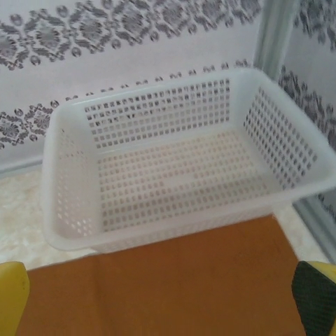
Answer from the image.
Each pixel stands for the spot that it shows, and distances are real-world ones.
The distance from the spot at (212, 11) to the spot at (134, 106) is 0.187 m.
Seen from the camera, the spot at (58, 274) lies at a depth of 0.363 m.
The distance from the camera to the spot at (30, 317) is 0.329 m.
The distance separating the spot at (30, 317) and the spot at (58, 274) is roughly 0.057 m.
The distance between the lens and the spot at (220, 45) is 0.456 m.
